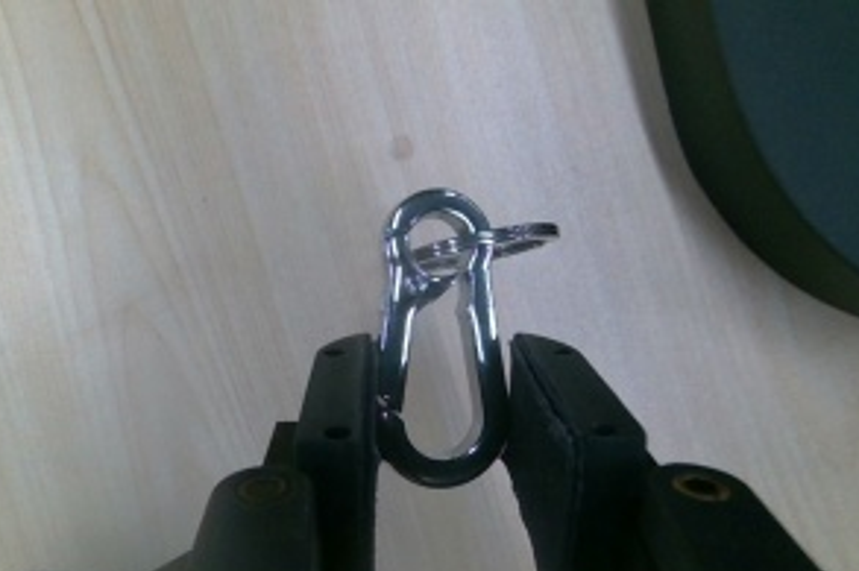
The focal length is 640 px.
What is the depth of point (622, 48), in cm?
15.5
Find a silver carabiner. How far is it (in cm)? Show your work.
Position in the image: (420, 285)
Endpoints: (380, 341), (497, 335)
Span in the image = sqrt((497 - 380)^2 + (341 - 335)^2) = 117 px
True span ≈ 1.9 cm
Distance from the camera = focal length * true span / span in the image = 640 * 1.9 / 117 = 10.4 cm
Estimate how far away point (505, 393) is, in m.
0.102
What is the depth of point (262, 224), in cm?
16.3
